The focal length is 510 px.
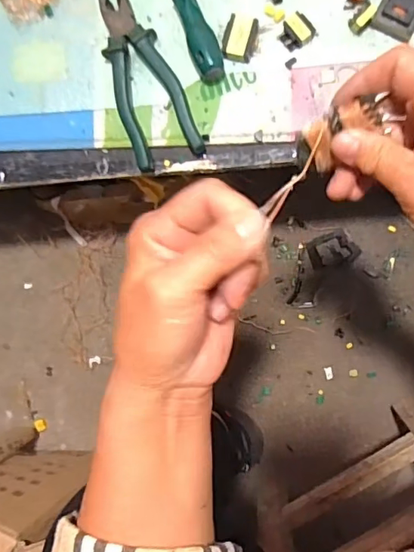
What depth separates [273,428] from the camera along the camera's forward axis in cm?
77.2

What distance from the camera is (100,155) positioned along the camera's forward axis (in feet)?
1.791

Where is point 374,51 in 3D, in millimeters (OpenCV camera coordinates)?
(164, -219, 481)

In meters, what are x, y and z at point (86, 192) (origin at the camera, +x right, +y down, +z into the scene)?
(-0.166, -0.117, 0.717)

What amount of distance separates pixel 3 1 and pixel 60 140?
0.512ft

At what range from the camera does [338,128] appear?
0.928ft

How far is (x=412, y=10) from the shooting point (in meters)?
0.457

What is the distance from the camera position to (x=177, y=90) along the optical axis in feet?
1.660

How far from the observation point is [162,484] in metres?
0.272

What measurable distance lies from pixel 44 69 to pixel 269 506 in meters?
0.590

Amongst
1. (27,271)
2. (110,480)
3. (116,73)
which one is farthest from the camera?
(27,271)

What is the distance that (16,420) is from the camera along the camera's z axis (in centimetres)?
86.8

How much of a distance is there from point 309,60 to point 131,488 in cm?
42.0

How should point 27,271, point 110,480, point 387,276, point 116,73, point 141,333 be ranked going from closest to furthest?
point 141,333, point 110,480, point 116,73, point 387,276, point 27,271

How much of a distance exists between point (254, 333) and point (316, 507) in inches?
10.34

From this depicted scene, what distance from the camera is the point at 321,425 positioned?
760 mm

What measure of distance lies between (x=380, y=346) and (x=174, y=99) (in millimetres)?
474

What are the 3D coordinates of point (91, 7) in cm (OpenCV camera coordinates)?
(-12.0, -28.3, 53.9)

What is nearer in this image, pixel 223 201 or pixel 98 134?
pixel 223 201

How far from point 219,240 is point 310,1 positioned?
0.377 m

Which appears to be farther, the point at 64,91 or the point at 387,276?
the point at 387,276

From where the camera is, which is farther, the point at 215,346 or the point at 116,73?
the point at 116,73

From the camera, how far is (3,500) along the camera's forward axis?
58.4cm
